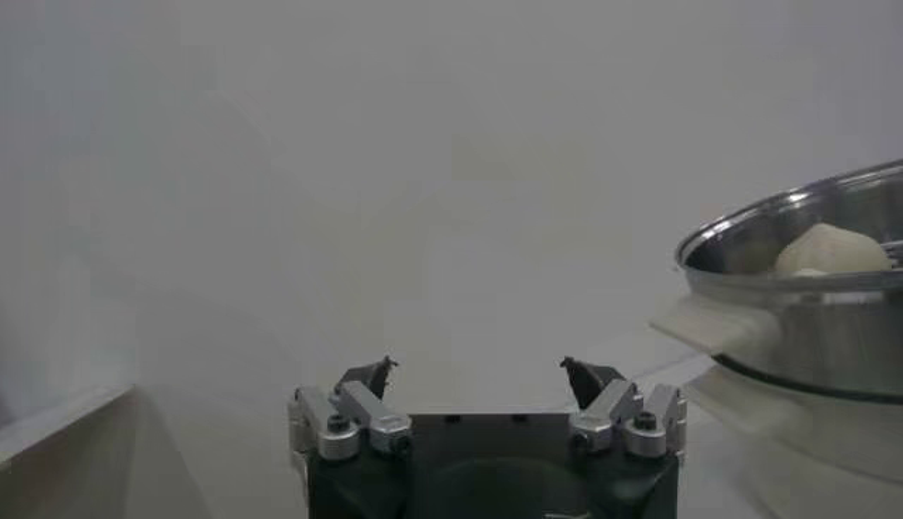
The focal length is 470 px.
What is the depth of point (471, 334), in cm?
65.7
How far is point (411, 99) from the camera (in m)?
0.606
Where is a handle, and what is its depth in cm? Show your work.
Position in the image: (723, 329)
Opposite edges: (661, 315), (779, 342)
Size in the image = √((779 − 661)² + (342 − 315)²) = 121 px
Actual size ≈ 7.8 cm
Distance = focal length × actual size / size in the image = 470 × 7.8 / 121 = 30.3 cm
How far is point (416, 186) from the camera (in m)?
0.622
